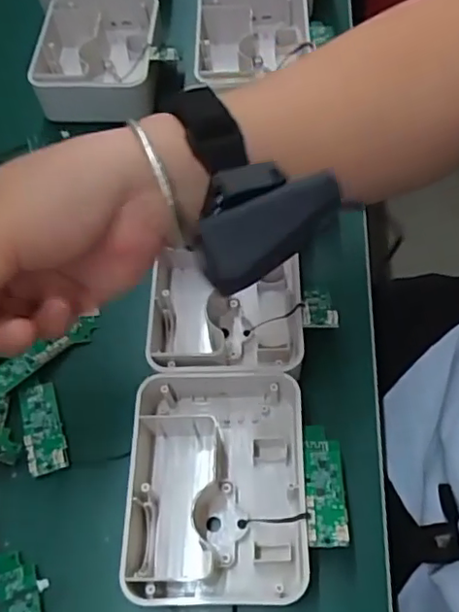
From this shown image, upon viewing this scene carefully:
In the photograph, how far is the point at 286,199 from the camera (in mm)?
261

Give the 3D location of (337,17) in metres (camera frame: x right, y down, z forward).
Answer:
(0.122, -0.325, 0.661)

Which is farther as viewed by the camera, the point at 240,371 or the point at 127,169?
the point at 240,371

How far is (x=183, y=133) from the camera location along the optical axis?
274 millimetres

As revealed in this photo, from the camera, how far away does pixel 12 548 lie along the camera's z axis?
0.352m

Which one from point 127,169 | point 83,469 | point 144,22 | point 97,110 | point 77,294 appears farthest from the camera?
point 144,22

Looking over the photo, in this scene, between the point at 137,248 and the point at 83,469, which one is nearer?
the point at 137,248

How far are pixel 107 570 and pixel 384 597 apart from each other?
6.46 inches

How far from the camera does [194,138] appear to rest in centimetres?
27.4

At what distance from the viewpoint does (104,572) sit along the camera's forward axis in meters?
0.349

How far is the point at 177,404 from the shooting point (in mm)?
384

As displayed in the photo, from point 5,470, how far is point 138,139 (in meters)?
0.226

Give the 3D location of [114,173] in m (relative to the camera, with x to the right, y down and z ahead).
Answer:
(-0.051, -0.059, 0.265)

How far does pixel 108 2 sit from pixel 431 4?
1.096 feet

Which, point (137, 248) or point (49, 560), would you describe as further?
point (49, 560)

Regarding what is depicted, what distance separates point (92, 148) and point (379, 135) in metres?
0.150

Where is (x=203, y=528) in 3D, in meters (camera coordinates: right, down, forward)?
(-0.015, 0.133, 0.347)

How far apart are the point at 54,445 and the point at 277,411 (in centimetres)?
14.3

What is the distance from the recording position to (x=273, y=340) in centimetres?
40.4

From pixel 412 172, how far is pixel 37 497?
298 mm

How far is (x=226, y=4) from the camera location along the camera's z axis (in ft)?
1.744

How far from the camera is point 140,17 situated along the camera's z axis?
562 millimetres

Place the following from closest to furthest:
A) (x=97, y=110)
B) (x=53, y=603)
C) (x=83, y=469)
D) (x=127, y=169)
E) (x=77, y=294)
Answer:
(x=127, y=169) → (x=77, y=294) → (x=53, y=603) → (x=83, y=469) → (x=97, y=110)
